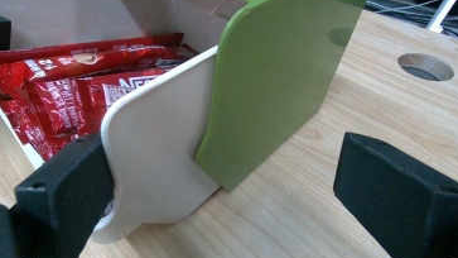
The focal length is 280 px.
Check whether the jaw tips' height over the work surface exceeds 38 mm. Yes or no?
yes
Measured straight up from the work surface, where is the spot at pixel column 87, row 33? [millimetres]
approximately 75 mm
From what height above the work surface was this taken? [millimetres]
approximately 170 mm
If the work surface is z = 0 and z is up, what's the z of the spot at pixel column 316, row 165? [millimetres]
approximately 0 mm
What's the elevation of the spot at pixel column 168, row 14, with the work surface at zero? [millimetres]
approximately 68 mm
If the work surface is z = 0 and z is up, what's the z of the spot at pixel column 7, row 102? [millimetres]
approximately 58 mm
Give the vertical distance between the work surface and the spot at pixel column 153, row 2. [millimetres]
approximately 80 mm
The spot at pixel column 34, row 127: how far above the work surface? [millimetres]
approximately 54 mm
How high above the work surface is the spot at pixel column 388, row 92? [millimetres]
approximately 0 mm
